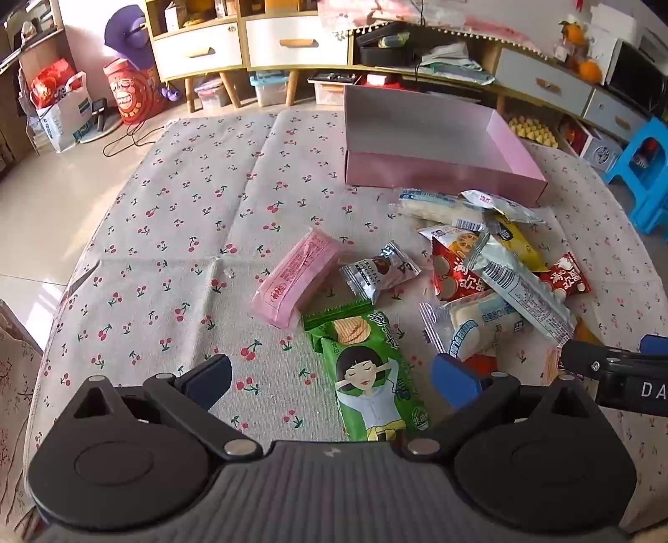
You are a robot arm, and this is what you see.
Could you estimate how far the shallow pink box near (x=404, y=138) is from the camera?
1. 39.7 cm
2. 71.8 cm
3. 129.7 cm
1. 39.7 cm
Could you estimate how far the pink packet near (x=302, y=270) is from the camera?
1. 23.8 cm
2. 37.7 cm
1. 23.8 cm
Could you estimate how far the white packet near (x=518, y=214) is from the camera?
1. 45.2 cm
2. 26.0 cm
2. 26.0 cm
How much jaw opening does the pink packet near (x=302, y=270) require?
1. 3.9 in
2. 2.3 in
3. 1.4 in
3. 1.4 in
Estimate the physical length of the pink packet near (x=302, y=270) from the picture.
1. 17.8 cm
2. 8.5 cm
2. 8.5 cm
